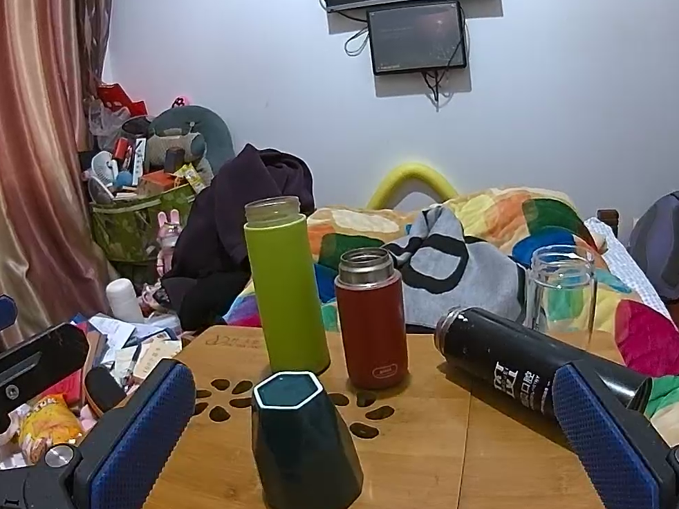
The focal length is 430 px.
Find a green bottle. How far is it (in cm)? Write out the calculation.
Position in the image: (277, 243)
Opposite edges: (256, 292), (315, 282)
Apparent size = √((315 - 256)² + (292 - 282)²) = 60 px
Real size ≈ 5.9 cm
Distance from the camera = focal length · real size / apparent size = 430 · 5.9 / 60 = 42.3 cm
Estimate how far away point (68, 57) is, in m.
1.644
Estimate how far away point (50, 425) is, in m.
0.545
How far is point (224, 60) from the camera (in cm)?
190.0
